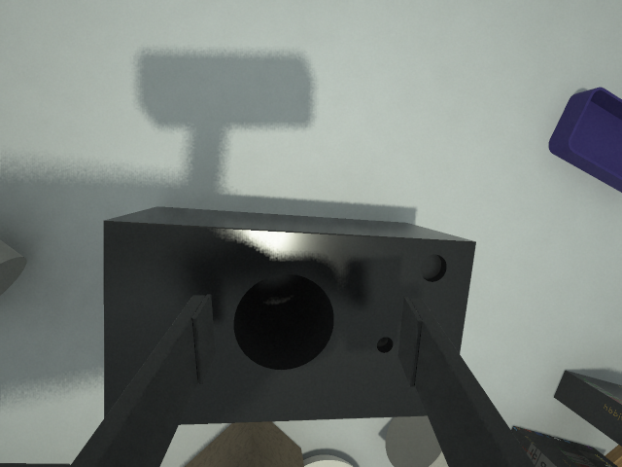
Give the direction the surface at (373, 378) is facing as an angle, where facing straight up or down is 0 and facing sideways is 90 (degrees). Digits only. 0
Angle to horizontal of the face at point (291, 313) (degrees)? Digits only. 90
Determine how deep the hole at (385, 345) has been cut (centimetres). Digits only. 0.6
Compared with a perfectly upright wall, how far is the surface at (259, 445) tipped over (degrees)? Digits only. 0
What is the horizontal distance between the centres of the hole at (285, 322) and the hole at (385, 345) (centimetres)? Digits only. 4.5
